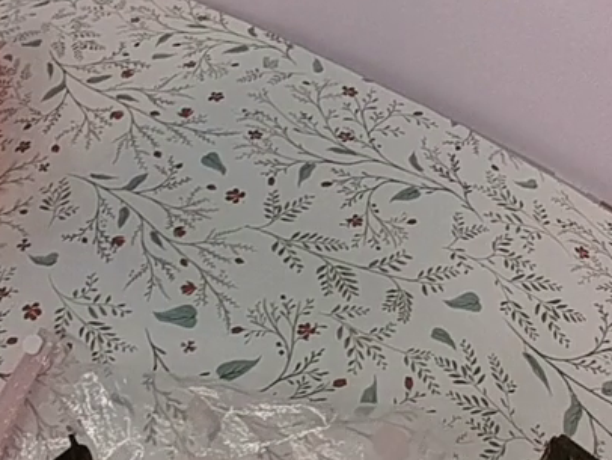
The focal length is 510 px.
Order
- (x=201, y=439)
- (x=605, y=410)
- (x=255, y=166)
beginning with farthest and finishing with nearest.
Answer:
(x=255, y=166)
(x=605, y=410)
(x=201, y=439)

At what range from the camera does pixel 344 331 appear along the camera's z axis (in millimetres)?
379

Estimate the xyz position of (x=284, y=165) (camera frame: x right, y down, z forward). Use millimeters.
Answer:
(-20, -60, 477)

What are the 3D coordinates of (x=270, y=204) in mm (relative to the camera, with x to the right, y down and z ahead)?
(-31, -22, 448)

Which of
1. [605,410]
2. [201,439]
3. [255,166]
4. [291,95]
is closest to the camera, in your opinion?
[201,439]

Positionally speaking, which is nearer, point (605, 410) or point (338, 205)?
point (605, 410)

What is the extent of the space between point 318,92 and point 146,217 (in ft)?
0.779

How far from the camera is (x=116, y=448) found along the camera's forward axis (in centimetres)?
31.0

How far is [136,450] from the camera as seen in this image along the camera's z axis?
0.311 m

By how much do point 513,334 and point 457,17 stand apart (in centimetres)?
31.1

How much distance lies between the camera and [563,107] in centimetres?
46.6

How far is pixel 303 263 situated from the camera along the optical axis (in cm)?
41.3

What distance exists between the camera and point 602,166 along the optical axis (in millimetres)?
478

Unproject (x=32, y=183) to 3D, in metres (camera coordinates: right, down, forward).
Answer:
(-0.261, -0.043, 0.442)

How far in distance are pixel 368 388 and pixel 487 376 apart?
0.093 m

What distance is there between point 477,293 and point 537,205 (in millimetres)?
133

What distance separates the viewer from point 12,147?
0.469 m

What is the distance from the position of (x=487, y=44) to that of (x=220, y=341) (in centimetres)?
37.9

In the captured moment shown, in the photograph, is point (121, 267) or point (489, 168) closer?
point (121, 267)

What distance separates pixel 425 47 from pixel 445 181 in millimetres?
154

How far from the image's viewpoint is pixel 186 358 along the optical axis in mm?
356

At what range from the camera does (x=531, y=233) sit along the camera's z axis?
45.1 centimetres

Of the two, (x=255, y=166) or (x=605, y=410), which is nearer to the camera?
(x=605, y=410)
